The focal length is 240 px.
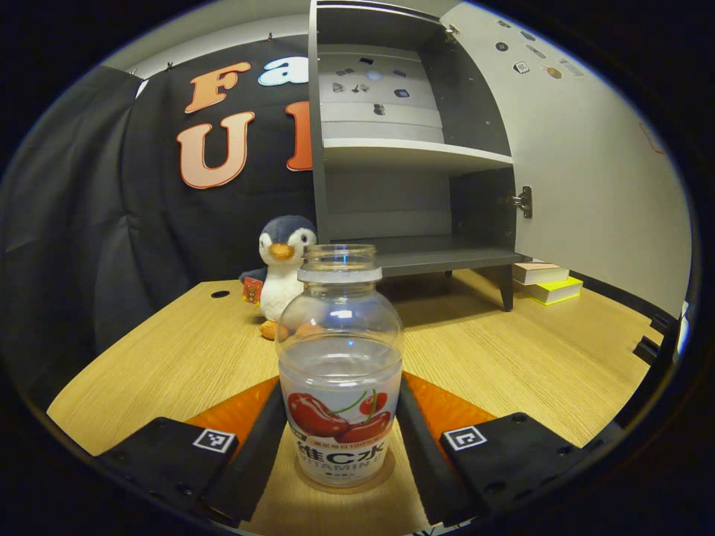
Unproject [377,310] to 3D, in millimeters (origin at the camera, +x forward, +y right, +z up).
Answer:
(109, 10, -22)

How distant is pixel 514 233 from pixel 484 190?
0.144m

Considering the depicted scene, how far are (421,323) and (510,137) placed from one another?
0.464 m

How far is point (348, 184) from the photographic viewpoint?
57.6cm

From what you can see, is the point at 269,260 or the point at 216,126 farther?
the point at 216,126

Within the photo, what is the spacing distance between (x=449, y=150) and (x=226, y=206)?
0.753 meters

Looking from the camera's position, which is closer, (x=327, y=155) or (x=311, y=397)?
(x=311, y=397)

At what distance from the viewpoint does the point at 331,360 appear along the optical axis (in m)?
0.097

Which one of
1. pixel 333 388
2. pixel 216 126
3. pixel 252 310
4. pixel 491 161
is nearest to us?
pixel 333 388

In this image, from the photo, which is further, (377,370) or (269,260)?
(269,260)

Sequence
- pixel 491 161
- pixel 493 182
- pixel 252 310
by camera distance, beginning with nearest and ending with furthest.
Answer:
pixel 491 161, pixel 493 182, pixel 252 310

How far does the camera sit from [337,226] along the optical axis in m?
0.602

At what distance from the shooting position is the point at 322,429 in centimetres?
9.2

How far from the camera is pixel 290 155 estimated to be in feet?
2.374

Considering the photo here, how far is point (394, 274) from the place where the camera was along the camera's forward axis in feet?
1.132

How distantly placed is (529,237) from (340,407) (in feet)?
1.405

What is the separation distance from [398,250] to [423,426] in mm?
398

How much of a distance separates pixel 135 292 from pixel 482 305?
118.4 cm

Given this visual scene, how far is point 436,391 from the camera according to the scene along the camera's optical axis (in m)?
0.108

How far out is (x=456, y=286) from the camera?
1.961ft

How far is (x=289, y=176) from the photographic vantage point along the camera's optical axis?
743mm

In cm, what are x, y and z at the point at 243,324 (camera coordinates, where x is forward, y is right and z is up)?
(47.3, -25.1, -14.3)

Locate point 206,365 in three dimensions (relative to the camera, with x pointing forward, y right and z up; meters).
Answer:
(0.311, -0.250, -0.189)
